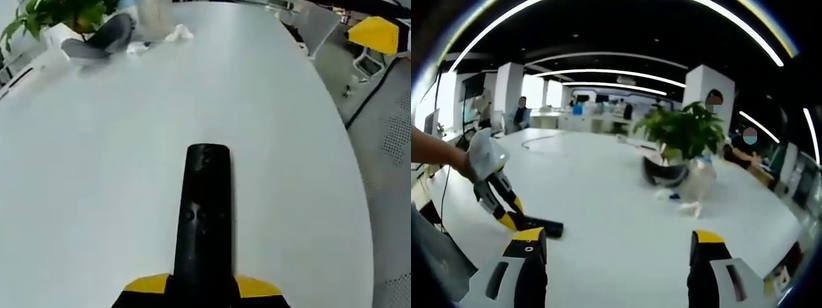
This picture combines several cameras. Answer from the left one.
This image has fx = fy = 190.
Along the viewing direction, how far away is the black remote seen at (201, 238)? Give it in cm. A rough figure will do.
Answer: 11 cm
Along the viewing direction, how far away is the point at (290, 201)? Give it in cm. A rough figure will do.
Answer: 15 cm
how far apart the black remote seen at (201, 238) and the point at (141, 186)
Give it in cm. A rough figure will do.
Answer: 8 cm
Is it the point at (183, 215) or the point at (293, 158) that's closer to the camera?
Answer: The point at (183, 215)
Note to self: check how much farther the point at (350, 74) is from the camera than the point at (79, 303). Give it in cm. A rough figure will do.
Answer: 202 cm
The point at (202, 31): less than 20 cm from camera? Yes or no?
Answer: No
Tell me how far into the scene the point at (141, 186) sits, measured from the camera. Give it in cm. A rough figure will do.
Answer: 16 cm
